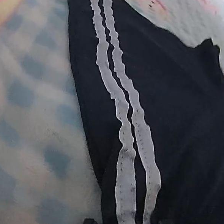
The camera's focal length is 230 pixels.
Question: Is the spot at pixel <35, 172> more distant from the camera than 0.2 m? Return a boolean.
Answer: False

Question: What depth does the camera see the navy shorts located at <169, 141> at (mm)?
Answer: 153 mm

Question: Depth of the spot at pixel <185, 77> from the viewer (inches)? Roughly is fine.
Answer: 9 in

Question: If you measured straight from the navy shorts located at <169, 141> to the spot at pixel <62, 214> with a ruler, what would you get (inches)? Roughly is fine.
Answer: 3 in

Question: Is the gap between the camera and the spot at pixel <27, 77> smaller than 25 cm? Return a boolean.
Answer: True

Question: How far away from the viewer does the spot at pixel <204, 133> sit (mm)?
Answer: 187 mm

